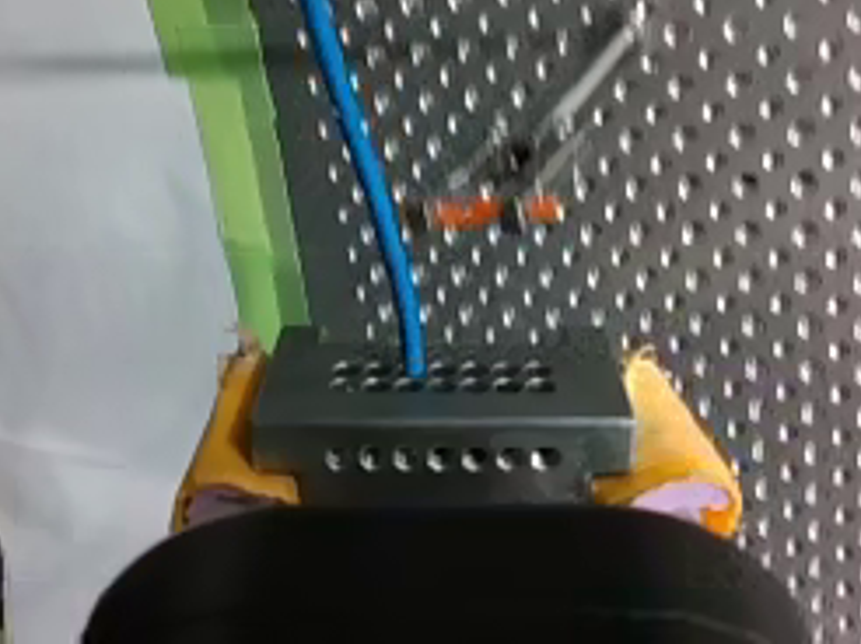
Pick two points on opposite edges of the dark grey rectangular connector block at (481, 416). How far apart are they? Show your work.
Real size ≈ 3.9 cm
Opposite edges: (257, 416), (631, 416)
Apparent size = 631 - 257 = 374 px
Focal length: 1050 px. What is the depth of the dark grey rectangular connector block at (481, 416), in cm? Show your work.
Depth = focal length × real size / apparent size = 1050 × 3.9 / 374 = 10.9 cm
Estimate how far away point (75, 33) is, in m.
0.478
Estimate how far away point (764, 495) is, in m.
0.449
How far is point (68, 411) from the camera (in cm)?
62.3
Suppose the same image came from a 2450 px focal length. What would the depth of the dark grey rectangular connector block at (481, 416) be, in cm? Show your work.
Depth = focal length × real size / apparent size = 2450 × 3.9 / 374 = 25.5 cm
